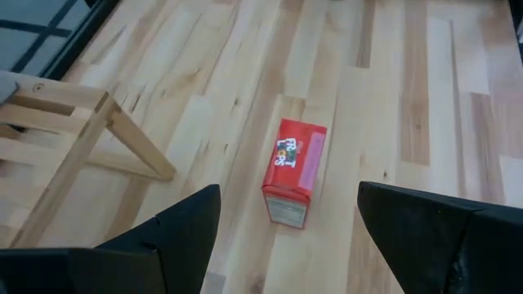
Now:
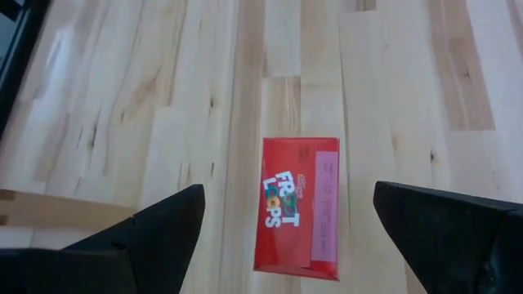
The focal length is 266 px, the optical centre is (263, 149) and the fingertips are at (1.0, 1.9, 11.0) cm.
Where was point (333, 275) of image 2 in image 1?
[308, 198]
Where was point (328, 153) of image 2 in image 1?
[320, 134]
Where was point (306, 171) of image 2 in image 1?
[304, 140]
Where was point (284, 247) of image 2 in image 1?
[283, 176]
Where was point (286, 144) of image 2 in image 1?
[296, 124]
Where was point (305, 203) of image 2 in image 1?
[300, 156]
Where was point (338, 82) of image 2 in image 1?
[332, 109]
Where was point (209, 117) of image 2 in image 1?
[232, 111]
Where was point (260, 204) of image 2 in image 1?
[273, 153]
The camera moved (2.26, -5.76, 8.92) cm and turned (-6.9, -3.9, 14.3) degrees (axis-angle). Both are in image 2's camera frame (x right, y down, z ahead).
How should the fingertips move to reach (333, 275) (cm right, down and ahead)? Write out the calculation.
In image 1: (308, 198)
Lens distortion: small
Without the rotation = (308, 198) rotated by (6.9, 3.9, -14.3) degrees = (333, 151)
Shift in y = 151 - 275 = -124 px
Pixels from centre = 151 - 149 = 2 px
Depth = (focal length · move down - pixels from centre · move ahead) / shift = (266 · (-5.76) - 2 · 8.92) / (-124) = (-1532.16 - 17.84) / (-124) = -1550 / (-124) = 12.5 cm
Right of the camera = (x - centre x) · depth / focal length = (333 - 263) · 12.5 / 266 = 3.3 cm
Down from the camera = (y - centre y) · depth / focal length = (275 - 149) · 12.5 / 266 = 5.9 cm
From the fingertips = (right, down, depth) - fingertips = (3.3, 5.9, 12.5) - (1.0, 1.9, 11.0) = (2.3, 4.0, 1.5) cm
Is that point where the fingertips would close? no
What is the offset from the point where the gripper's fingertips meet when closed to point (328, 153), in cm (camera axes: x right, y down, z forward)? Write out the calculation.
In image 1: (320, 134)
Lens distortion: small
Without the rotation = (320, 134) rotated by (6.9, 3.9, -14.3) degrees = (330, 85)
Shift in y = 85 - 153 = -68 px
Pixels from centre = 85 - 149 = -64 px
Depth = (focal length · move down - pixels from centre · move ahead) / shift = (266 · (-5.76) - (-64) · 8.92) / (-68) = (-1532.16 - (-570.88)) / (-68) = -961.28 / (-68) = 14.1 cm
Right of the camera = (x - centre x) · depth / focal length = (328 - 263) · 14.1 / 266 = 3.4 cm
Down from the camera = (y - centre y) · depth / focal length = (153 - 149) · 14.1 / 266 = 0.2 cm
From the fingertips = (right, down, depth) - fingertips = (3.4, 0.2, 14.1) - (1.0, 1.9, 11.0) = (2.4, -1.7, 3.1) cm
Is that point where the fingertips would close? no
